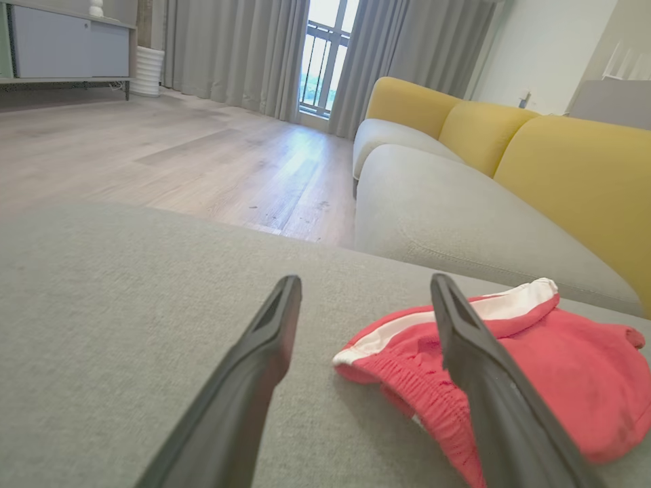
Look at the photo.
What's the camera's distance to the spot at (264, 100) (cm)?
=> Its depth is about 353.8 cm.
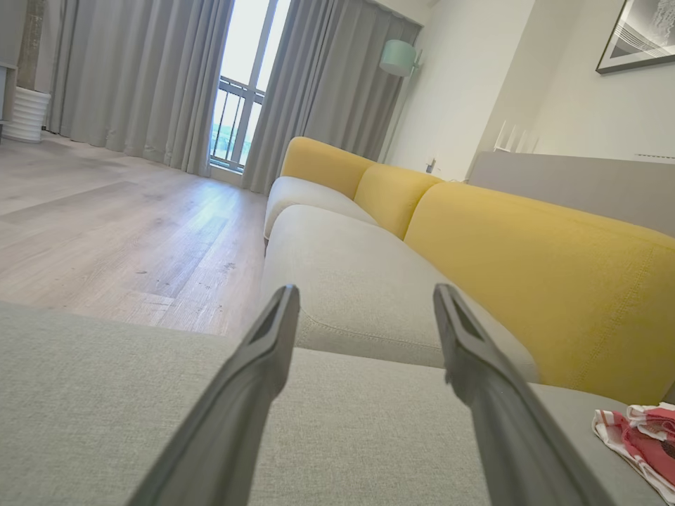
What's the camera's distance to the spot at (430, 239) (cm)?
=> Its depth is about 142.5 cm.
